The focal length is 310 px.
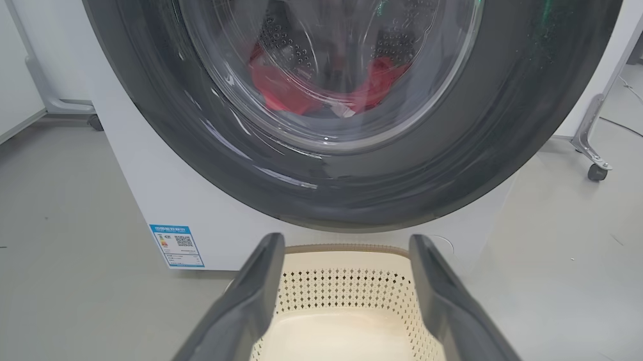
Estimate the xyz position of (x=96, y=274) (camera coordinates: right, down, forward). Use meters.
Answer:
(-0.447, 0.188, 0.638)

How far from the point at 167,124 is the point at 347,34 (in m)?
0.251

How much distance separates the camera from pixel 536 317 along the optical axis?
540mm

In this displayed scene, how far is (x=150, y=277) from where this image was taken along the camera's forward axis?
631 mm

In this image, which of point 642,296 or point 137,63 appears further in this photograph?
point 642,296

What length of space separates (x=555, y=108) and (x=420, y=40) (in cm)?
19.3

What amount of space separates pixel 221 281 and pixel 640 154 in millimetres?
1590

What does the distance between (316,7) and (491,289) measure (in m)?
0.597

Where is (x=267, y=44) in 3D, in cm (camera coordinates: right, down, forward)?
(-6.8, -17.5, 42.9)

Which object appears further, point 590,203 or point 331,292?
point 590,203

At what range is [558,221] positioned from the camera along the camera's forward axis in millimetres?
781

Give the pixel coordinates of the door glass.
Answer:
[326,51]

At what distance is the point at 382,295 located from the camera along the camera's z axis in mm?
532

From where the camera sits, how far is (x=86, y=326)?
54.1 centimetres

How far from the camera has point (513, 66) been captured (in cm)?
32.9

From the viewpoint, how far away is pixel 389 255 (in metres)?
0.493

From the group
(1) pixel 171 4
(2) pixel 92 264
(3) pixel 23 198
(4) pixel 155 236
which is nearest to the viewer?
(1) pixel 171 4

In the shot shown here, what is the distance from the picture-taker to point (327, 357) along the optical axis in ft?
1.580
